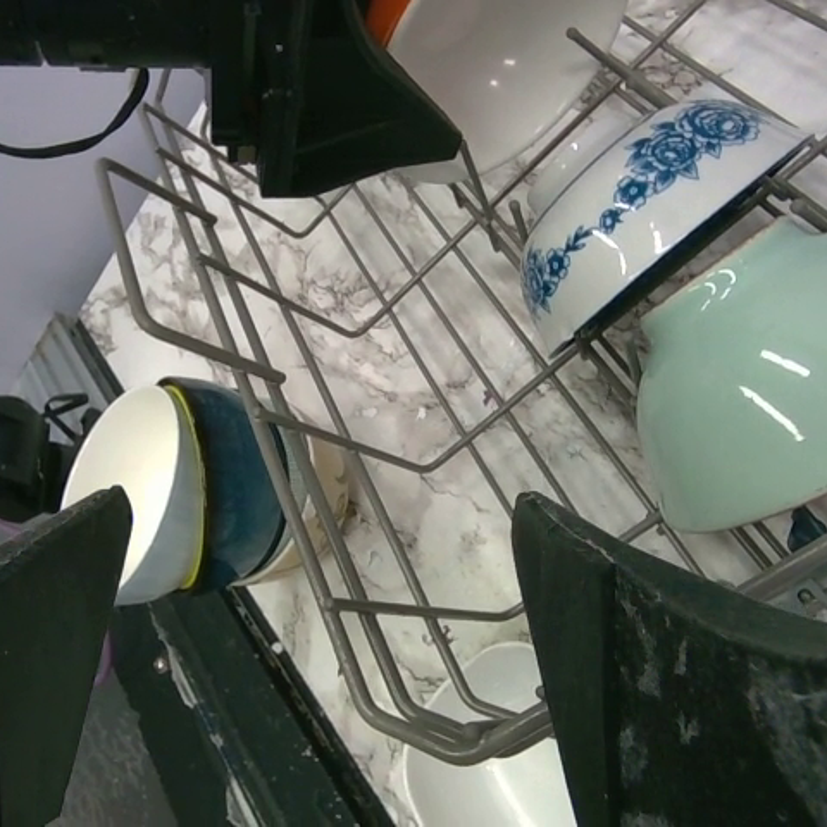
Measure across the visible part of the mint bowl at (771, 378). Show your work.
Actual span ≈ 8.1 cm
Edge pixels: (762, 231), (762, 517)
Span in the image = 517 − 231 = 286 px
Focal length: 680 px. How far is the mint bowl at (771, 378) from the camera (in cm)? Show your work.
Distance = focal length × actual span ÷ span in the image = 680 × 8.1 ÷ 286 = 19.3 cm
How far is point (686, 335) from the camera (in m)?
0.207
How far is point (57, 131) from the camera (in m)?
0.699
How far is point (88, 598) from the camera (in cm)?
12.7
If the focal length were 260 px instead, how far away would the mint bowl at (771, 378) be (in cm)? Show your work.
Distance = focal length × actual span ÷ span in the image = 260 × 8.1 ÷ 286 = 7.4 cm
